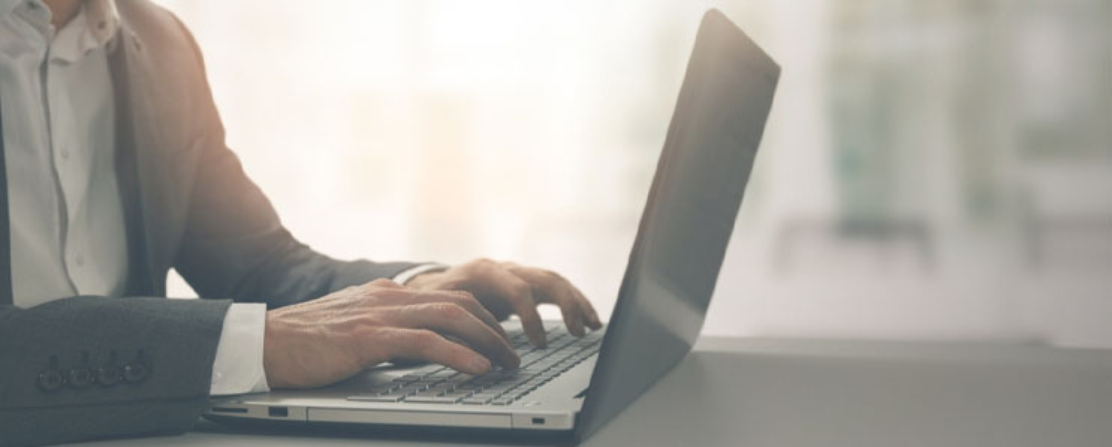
Question: How far does the camera sit from the laptop keyboard? (in m)
Answer: approx. 1.26 metres

Question: How far does the camera sit from the shirt cuff seen at x=240, y=352? (in m)
Answer: approx. 1.21 metres

Question: How far does the camera sit from pixel x=181, y=338? (in m)
Answer: approx. 1.20 metres

Question: How far does the camera sit from pixel x=117, y=153? (in m)
Answer: approx. 1.85 metres

Question: How far does the camera sit from pixel x=45, y=39? (in m)
Answer: approx. 1.76 metres

Question: How far does the camera sit from pixel x=190, y=377? (in m)
Answer: approx. 1.18 metres

Question: How far does the shirt cuff seen at x=240, y=352 sit from the laptop keyboard seen at x=491, y=380? (in m)
Answer: approx. 0.19 metres

